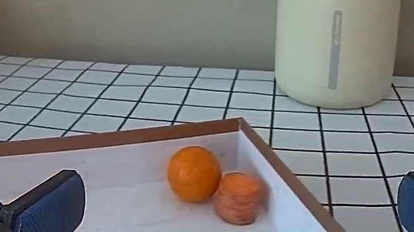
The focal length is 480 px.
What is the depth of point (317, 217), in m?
0.256
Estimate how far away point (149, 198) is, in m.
0.329
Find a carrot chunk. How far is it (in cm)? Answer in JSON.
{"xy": [241, 197], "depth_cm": 30.3}
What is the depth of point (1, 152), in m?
0.304
